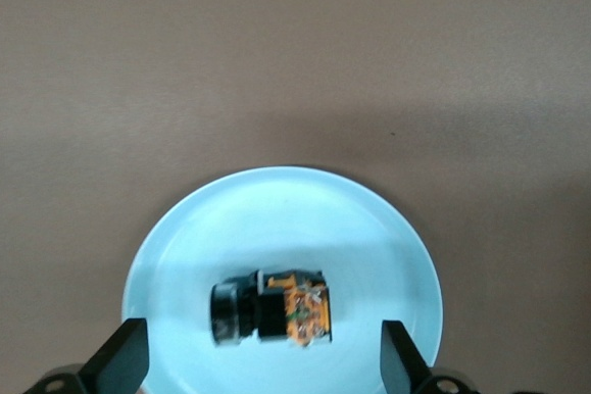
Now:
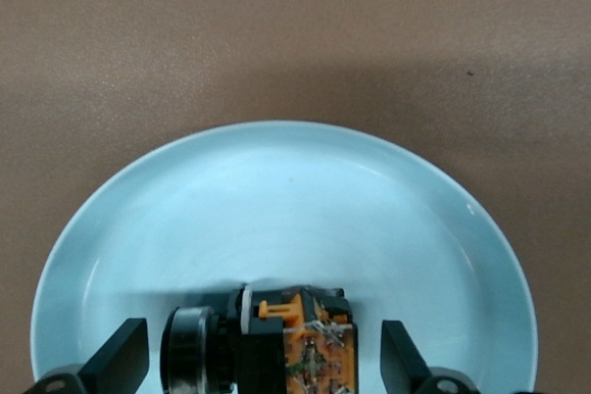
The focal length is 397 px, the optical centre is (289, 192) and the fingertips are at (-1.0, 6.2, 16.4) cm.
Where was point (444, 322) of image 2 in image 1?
[387, 289]
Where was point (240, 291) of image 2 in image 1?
[256, 272]
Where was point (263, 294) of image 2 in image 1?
[271, 275]
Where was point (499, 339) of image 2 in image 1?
[422, 302]
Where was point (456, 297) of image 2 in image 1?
[393, 273]
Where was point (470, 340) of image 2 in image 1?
[403, 301]
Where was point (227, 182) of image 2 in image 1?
[246, 204]
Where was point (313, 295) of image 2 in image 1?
[302, 274]
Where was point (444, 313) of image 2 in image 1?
[386, 284]
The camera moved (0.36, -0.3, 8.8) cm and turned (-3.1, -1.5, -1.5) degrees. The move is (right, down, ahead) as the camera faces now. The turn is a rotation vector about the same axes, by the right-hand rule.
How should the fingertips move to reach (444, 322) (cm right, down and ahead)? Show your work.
In image 1: (387, 289)
Lens distortion: small
With the camera's turn undone = (387, 289) rotated by (3.1, 1.5, 1.5) degrees = (395, 270)
Disparity in y = 270 - 322 = -52 px
Pixels from centre = 270 - 192 = 78 px
Depth = (focal length × move down - pixels from centre × move ahead) / disparity = (397 × (-0.3) - 78 × 8.8) / (-52) = (-119.1 - 686.4) / (-52) = -805.5 / (-52) = 15.5 cm
Right of the camera = (x - centre x) × depth / focal length = (444 - 289) × 15.5 / 397 = 6.1 cm
Down from the camera = (y - centre y) × depth / focal length = (322 - 192) × 15.5 / 397 = 5.1 cm
Offset = (right, down, depth) - fingertips = (6.1, 5.1, 15.5) - (-1.0, 6.2, 16.4) = (7.1, -1.1, -0.9) cm
Is that point where the fingertips would close? no
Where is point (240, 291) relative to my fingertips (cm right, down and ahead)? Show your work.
In image 1: (256, 272)
Lens distortion: small
With the camera's turn undone = (256, 272) rotated by (3.1, 1.5, 1.5) degrees = (265, 249)
Disparity in y = 249 - 291 = -42 px
Pixels from centre = 249 - 192 = 57 px
Depth = (focal length × move down - pixels from centre × move ahead) / disparity = (397 × (-0.3) - 57 × 8.8) / (-42) = (-119.1 - 501.6) / (-42) = -620.7 / (-42) = 14.8 cm
Right of the camera = (x - centre x) × depth / focal length = (240 - 289) × 14.8 / 397 = -1.8 cm
Down from the camera = (y - centre y) × depth / focal length = (291 - 192) × 14.8 / 397 = 3.7 cm
Offset = (right, down, depth) - fingertips = (-1.8, 3.7, 14.8) - (-1.0, 6.2, 16.4) = (-0.8, -2.5, -1.6) cm
Is that point where the fingertips would close? no
